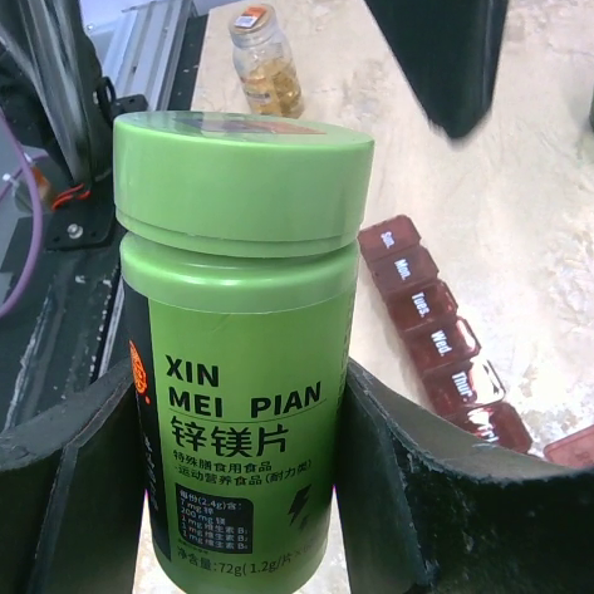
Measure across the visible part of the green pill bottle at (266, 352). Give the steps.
Physical span ≈ 4.4 cm
Opposite edges: (131, 352), (347, 352)
Apparent span = 347 - 131 = 216 px
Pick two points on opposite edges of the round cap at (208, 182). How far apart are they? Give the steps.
Physical span ≈ 4.4 cm
Opposite edges: (115, 177), (365, 193)
Apparent span = √((365 - 115)² + (193 - 177)²) = 251 px
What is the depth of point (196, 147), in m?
0.074
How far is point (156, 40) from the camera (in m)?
0.598
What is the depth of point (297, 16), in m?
0.543
